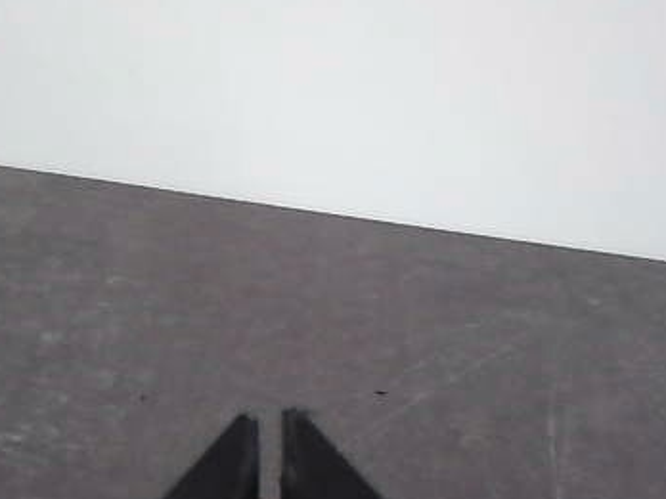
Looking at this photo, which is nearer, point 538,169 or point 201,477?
point 201,477

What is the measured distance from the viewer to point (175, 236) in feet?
2.13

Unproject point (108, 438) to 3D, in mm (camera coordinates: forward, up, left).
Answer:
(401, -89, 105)

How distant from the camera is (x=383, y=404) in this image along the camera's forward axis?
18.69 inches

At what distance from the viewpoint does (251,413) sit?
442 mm

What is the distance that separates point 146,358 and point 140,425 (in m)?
0.06

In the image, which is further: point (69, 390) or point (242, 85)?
point (242, 85)

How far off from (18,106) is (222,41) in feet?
0.60

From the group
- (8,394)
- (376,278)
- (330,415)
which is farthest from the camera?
(376,278)

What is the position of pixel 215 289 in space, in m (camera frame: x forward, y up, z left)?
(0.572, -0.027, 0.078)

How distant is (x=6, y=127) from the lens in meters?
0.72

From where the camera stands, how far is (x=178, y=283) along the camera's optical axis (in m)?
0.57

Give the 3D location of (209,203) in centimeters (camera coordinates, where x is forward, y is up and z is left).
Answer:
(72.8, 3.9, 10.5)

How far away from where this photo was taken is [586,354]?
576 mm

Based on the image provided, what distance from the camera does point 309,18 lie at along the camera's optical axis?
2.233 feet

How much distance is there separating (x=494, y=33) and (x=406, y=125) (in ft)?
0.32

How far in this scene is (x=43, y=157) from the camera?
728 millimetres

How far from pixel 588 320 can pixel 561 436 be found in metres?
0.17

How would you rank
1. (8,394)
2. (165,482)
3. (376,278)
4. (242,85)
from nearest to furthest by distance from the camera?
(165,482), (8,394), (376,278), (242,85)

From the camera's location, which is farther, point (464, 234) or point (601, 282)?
point (464, 234)

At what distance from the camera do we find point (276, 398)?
46.0 centimetres

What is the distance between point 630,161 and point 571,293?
133 millimetres

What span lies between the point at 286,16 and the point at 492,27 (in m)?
0.16
